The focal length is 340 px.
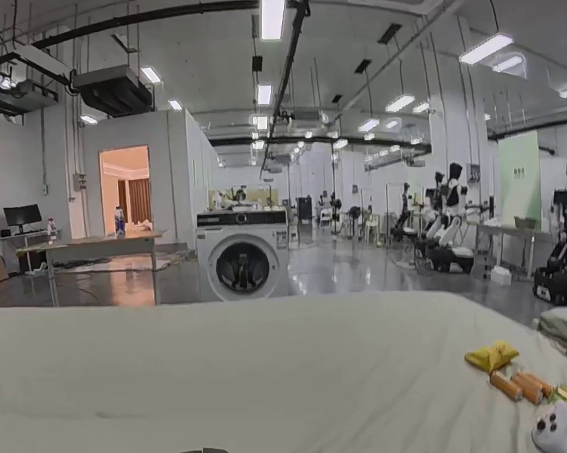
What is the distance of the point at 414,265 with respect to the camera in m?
5.21

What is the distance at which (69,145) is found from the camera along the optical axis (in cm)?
603.5

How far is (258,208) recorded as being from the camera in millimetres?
2251

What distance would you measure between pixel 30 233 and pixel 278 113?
6046 millimetres

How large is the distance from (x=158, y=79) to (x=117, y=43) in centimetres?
150.0

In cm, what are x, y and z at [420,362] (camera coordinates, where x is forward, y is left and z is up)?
(60.0, -27.6, -24.6)

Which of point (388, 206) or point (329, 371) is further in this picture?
point (388, 206)

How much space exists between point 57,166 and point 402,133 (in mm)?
8153

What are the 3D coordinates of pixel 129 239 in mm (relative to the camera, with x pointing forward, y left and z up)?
(1929, 932, -52)

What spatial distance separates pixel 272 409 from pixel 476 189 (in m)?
7.52

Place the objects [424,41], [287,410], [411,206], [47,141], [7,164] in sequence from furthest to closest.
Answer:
1. [411,206]
2. [424,41]
3. [47,141]
4. [7,164]
5. [287,410]

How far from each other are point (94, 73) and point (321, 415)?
21.610ft

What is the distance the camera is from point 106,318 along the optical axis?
2.767 ft

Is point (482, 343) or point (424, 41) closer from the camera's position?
point (482, 343)

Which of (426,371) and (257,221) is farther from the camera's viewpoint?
(257,221)

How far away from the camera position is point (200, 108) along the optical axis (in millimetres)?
8528

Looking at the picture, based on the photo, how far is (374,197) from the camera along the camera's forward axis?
820.2cm

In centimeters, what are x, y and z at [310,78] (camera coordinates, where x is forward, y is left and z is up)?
(874.9, -84.3, 397.0)

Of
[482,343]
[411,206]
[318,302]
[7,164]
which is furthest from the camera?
[411,206]

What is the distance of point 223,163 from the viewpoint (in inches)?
329.31

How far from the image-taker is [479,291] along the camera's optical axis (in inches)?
144.30

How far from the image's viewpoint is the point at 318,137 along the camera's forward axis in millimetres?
8184

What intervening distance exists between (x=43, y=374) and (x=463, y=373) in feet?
2.62
